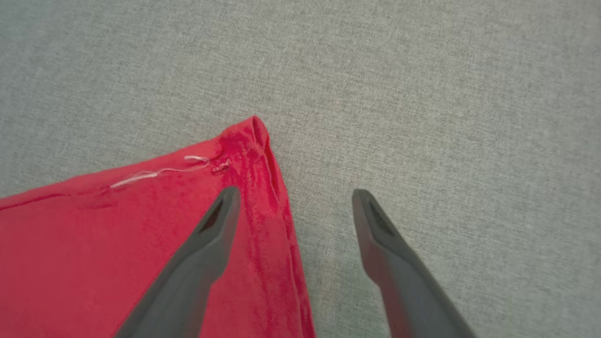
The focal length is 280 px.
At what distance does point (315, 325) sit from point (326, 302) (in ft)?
0.040

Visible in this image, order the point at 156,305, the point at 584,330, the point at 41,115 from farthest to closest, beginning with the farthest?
1. the point at 41,115
2. the point at 584,330
3. the point at 156,305

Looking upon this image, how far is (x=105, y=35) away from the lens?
0.173 m

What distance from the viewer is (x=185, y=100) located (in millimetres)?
162

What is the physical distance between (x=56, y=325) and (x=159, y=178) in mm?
96

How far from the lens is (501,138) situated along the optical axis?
155 millimetres

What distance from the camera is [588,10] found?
176mm

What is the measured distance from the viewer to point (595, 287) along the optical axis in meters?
0.140

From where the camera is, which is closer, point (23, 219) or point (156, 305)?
point (156, 305)

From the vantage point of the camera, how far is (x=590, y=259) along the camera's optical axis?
0.469ft

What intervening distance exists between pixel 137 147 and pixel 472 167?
0.185 metres

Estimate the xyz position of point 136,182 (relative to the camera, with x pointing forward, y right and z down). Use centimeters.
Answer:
(15.0, -9.0, 0.8)

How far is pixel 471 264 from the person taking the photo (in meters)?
0.143

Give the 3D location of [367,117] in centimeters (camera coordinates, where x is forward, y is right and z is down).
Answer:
(15.8, 3.7, -2.8)

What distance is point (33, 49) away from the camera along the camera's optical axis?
0.570 feet

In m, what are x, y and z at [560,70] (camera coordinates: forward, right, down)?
(0.165, 0.150, -0.057)

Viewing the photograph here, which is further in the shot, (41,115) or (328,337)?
(41,115)

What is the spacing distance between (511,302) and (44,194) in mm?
257

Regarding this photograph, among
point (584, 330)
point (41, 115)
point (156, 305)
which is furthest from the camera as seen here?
point (41, 115)

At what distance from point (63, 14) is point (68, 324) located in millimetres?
197

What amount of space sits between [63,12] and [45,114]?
0.247ft

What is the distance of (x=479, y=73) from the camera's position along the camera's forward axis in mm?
164
